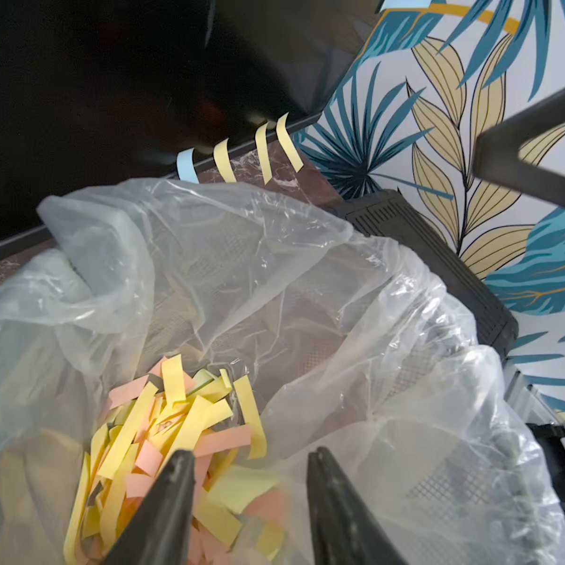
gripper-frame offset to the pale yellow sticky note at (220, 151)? Reaching the pale yellow sticky note at (220, 151) means the fingers travel 1 in to the left, 2 in up and 12 in forward.
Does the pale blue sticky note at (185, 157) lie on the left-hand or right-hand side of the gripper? Relative to my fingers, the pale blue sticky note at (185, 157) is on my left.
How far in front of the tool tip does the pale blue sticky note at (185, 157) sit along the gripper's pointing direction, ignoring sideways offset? Measured along the approach axis, the fingertips are short of the pale blue sticky note at (185, 157) by 10 in.
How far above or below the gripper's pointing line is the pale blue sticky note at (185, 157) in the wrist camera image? In the end effector frame, the vertical misalignment between the approach axis and the pale blue sticky note at (185, 157) is 2 in up.
